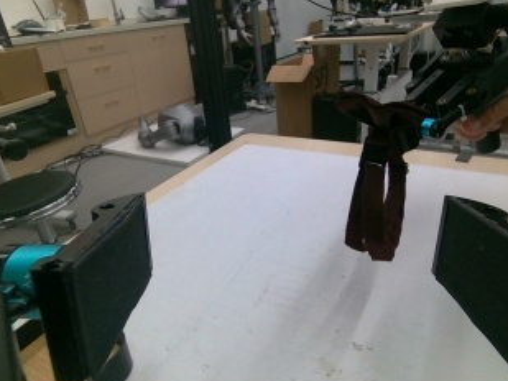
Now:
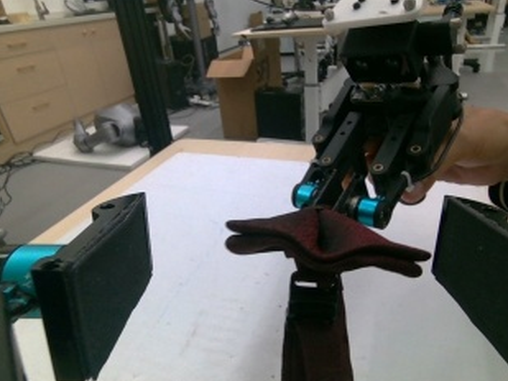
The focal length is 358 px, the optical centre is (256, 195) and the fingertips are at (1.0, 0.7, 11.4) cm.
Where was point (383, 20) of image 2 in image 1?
[467, 2]
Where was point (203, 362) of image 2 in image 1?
[274, 313]
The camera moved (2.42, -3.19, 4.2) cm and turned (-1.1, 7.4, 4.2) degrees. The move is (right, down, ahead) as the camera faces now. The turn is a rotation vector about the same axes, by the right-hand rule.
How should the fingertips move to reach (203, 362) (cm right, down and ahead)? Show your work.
Same point in image 1: (274, 313)
Lens distortion: small
Without the rotation = (274, 313) rotated by (1.1, -7.4, -4.2) degrees = (236, 306)
Parallax in y = 306 - 362 = -56 px
Pixels from centre = 306 - 195 = 111 px
Depth = (focal length * move down - pixels from centre * move ahead) / parallax = (358 * (-3.19) - 111 * 4.2) / (-56) = (-1142.02 - 466.2) / (-56) = -1608.22 / (-56) = 28.7 cm
Right of the camera = (x - centre x) * depth / focal length = (203 - 256) * 28.7 / 358 = -4.2 cm
Down from the camera = (y - centre y) * depth / focal length = (362 - 195) * 28.7 / 358 = 13.4 cm
From the fingertips = (right, down, depth) - fingertips = (-4.2, 13.4, 28.7) - (1.0, 0.7, 11.4) = (-5.2, 12.7, 17.3) cm
Would closing now pinch that exact spot? no
